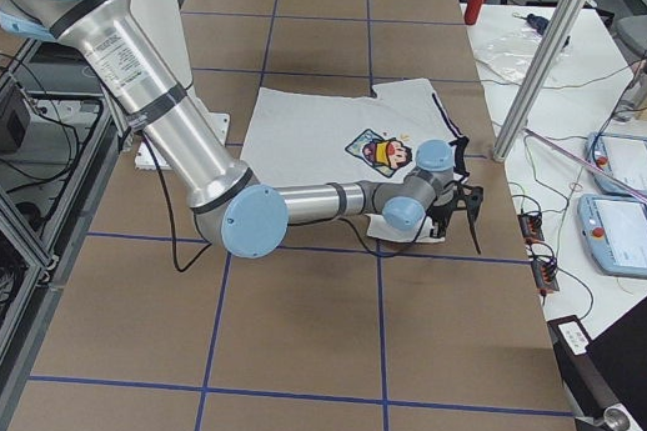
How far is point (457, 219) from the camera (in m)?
1.311
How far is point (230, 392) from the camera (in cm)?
102.0
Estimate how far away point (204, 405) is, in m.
1.002
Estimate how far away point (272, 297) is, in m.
1.156
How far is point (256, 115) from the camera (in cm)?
155.7
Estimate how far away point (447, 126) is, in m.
1.532
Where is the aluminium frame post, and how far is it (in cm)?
(548, 56), 114.1 cm
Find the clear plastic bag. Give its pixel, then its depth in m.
(511, 54), 1.969 m
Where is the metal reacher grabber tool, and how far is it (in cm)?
(581, 160), 156.0 cm
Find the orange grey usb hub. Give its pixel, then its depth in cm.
(531, 226), 138.0 cm
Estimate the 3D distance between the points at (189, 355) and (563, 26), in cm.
116.3
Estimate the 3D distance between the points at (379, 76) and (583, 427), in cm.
129.3
